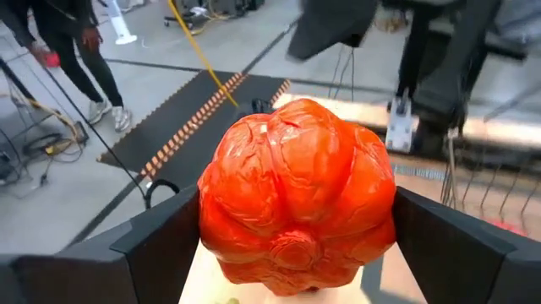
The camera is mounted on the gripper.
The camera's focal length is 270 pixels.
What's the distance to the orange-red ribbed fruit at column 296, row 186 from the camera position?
about 0.079 meters
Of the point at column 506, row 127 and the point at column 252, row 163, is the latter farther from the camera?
no
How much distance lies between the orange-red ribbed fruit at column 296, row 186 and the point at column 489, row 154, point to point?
about 0.603 meters
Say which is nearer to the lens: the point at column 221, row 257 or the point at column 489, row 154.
the point at column 221, row 257
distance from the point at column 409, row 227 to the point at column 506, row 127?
about 0.689 meters
